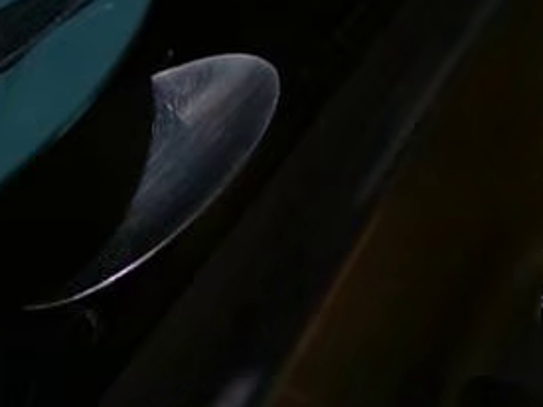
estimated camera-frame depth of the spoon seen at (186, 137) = 15cm
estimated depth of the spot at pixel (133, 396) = 14cm
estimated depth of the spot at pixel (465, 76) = 24cm
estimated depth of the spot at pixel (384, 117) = 20cm
